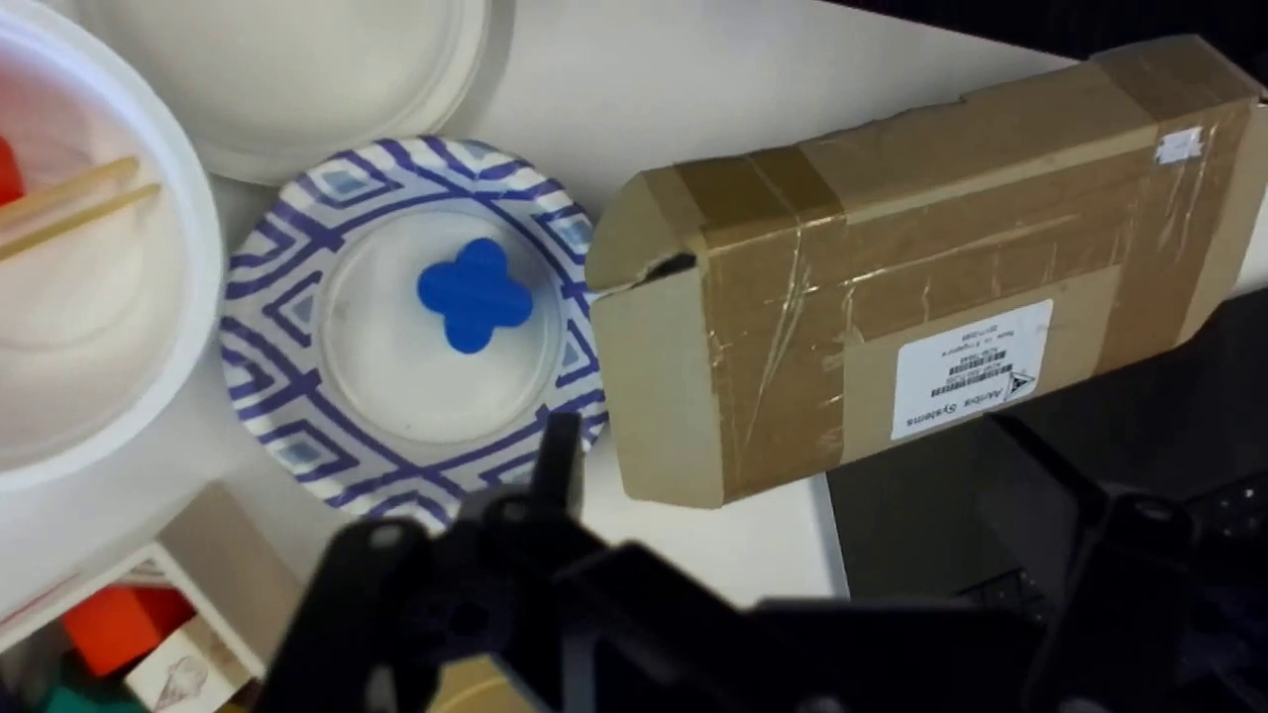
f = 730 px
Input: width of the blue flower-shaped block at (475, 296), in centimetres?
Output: 3.1 centimetres
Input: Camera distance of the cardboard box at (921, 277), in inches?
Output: 11.1 inches
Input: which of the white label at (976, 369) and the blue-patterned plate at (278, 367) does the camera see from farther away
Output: the white label
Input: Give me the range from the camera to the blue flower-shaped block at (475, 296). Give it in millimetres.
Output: 278 millimetres
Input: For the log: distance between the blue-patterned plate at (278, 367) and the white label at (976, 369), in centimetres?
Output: 28.8 centimetres
